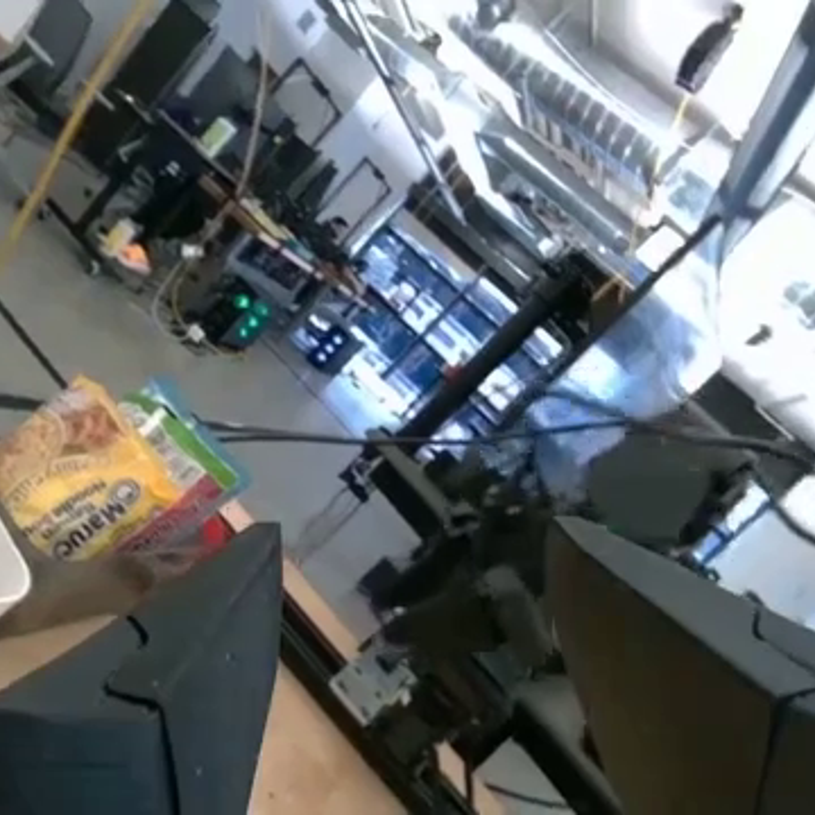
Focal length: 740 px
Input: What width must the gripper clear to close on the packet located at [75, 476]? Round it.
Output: approximately 10 centimeters
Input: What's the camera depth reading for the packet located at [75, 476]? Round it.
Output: approximately 50 centimeters
